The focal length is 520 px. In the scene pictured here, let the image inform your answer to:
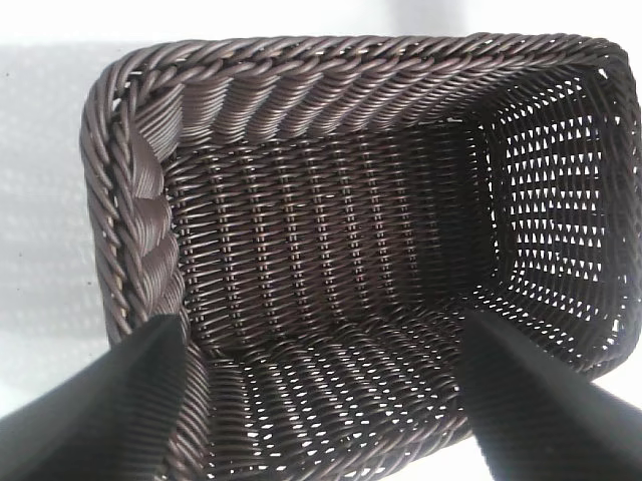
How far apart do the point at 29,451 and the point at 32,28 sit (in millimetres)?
258

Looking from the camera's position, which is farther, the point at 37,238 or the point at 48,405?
the point at 37,238

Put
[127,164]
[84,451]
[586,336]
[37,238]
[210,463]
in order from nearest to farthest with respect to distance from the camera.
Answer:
1. [84,451]
2. [127,164]
3. [210,463]
4. [37,238]
5. [586,336]

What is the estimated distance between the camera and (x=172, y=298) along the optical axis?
0.253m

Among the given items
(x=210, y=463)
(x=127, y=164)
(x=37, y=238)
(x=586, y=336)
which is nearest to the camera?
(x=127, y=164)

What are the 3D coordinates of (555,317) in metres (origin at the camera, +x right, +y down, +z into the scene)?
(0.146, 0.058, 0.333)

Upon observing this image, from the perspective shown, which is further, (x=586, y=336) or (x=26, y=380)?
(x=586, y=336)

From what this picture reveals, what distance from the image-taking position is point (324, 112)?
0.907ft

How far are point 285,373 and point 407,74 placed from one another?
0.171 metres

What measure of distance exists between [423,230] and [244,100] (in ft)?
0.554

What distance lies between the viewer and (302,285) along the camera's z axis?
31.9 cm

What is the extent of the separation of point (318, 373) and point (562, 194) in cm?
18.8

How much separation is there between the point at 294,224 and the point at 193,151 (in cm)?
7.3

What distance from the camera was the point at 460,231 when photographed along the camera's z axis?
366mm

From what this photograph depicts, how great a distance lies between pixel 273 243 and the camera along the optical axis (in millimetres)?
310

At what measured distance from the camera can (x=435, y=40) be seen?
233 millimetres

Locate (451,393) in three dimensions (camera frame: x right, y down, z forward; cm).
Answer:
(6.5, 8.6, 27.0)

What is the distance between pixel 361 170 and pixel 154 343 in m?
0.244

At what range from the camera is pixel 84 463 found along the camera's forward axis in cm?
7.4

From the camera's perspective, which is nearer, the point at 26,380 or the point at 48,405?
the point at 48,405

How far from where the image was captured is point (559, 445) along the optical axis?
0.079m

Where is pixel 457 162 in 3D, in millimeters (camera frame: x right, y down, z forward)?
(91, -45, 362)

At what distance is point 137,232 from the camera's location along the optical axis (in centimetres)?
18.8
